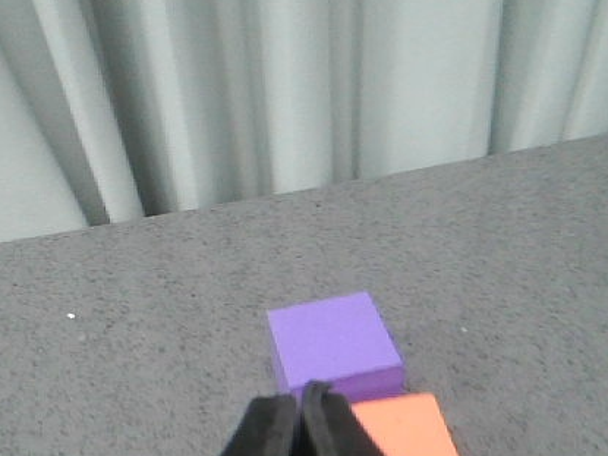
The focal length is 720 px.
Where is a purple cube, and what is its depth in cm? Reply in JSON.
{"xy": [333, 340], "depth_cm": 38.5}
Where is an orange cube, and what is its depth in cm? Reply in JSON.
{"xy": [405, 425], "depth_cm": 33.7}
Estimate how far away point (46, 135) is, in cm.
56.6
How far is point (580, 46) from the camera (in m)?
0.591
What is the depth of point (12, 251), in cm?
57.4
